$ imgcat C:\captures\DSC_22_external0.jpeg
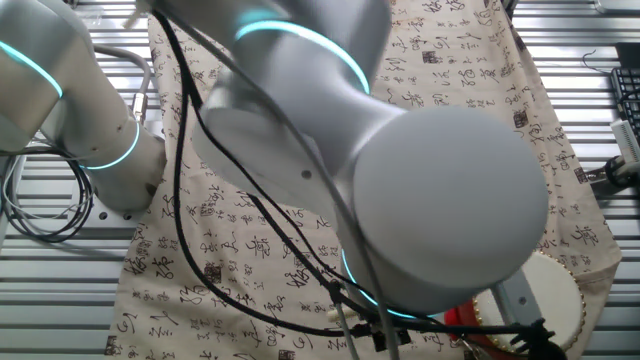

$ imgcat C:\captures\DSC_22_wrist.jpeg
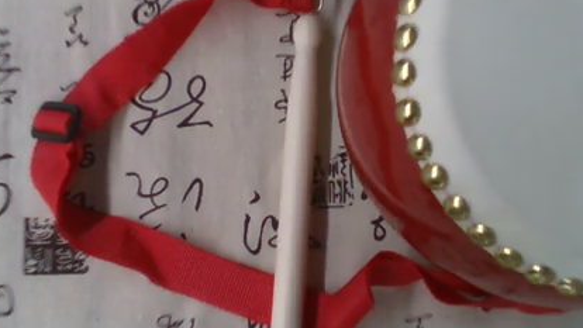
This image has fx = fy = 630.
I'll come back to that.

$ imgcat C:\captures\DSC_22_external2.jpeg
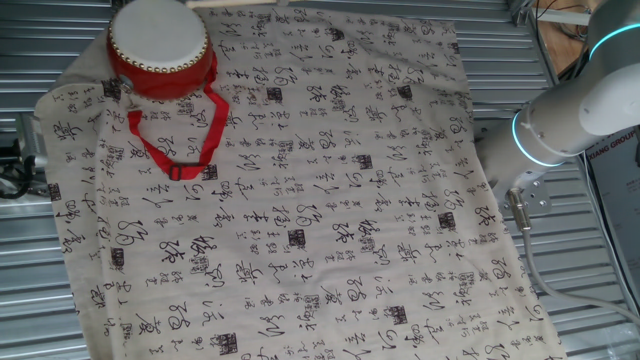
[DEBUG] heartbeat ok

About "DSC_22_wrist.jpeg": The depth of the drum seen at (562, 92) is 0.213 m.
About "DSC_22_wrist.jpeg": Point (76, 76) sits 0.314 m from the camera.
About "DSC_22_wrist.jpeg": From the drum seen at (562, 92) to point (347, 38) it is 0.090 m.
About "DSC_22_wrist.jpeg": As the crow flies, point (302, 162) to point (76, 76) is 0.121 m.
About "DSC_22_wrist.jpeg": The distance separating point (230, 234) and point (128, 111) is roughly 0.080 m.
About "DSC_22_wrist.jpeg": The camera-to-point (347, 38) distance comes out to 0.269 m.
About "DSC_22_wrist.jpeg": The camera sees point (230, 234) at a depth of 0.316 m.
